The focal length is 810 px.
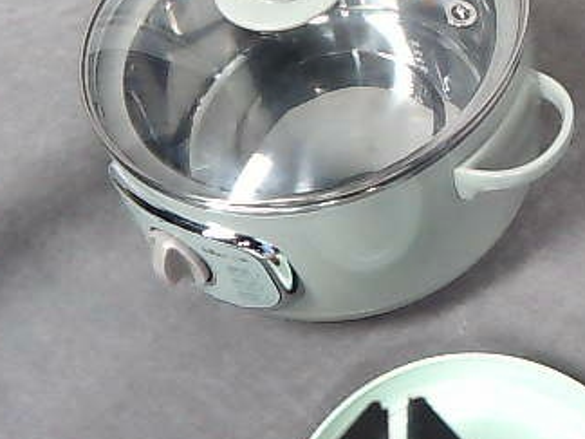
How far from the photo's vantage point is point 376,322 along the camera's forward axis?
1.592 ft

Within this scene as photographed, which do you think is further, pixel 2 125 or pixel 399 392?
pixel 2 125

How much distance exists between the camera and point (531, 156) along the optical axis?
1.379 ft

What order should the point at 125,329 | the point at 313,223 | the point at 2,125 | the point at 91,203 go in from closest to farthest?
the point at 313,223
the point at 125,329
the point at 91,203
the point at 2,125

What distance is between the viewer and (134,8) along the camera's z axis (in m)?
0.492

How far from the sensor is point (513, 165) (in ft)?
1.338

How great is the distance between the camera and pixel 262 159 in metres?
0.536

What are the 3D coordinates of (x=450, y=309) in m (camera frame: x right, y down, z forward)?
(0.094, 0.054, 0.477)

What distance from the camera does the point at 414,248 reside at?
41.6 centimetres

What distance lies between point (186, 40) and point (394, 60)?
0.433ft

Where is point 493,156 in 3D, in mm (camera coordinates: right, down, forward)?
(98, -31, 392)

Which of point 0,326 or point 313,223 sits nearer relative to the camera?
point 313,223

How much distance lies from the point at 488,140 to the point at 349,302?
0.118 meters

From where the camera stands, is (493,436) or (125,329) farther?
(125,329)

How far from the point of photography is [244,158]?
0.534 meters

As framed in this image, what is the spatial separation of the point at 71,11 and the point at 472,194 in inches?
17.68

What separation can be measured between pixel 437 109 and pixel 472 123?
0.433 feet

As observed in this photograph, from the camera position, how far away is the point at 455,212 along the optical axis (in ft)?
1.335

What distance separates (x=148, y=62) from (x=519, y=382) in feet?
0.919

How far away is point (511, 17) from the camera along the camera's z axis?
409 millimetres

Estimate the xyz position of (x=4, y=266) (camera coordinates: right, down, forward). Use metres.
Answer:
(-0.192, 0.032, 0.582)

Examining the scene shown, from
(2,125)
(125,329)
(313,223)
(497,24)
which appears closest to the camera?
(313,223)

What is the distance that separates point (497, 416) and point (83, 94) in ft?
0.920
